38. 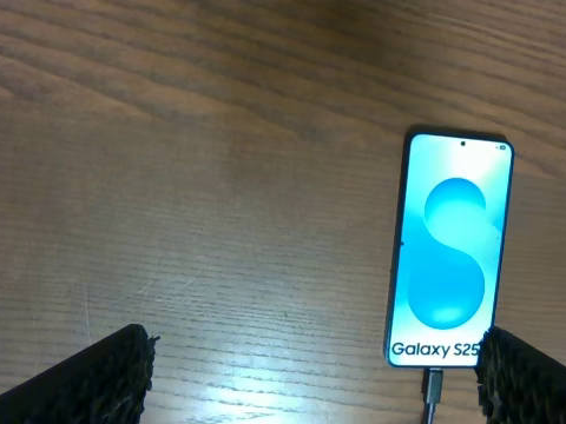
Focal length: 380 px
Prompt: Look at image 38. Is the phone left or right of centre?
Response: right

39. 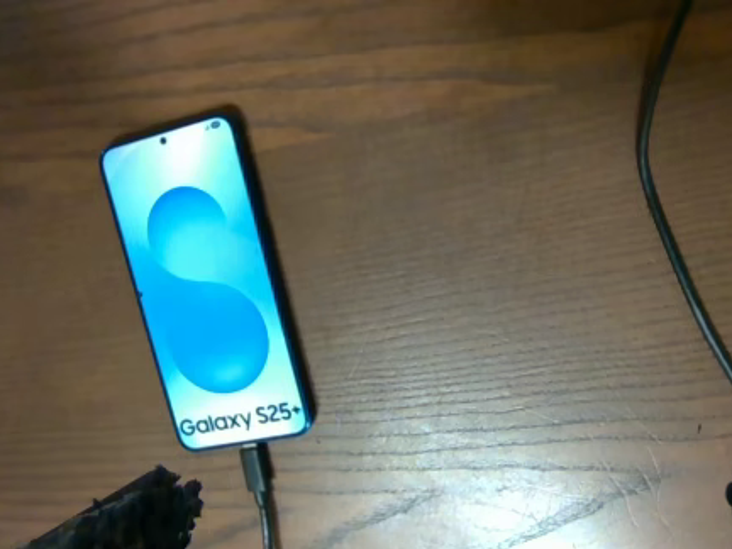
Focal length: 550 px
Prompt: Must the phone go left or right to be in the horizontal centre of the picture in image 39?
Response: right

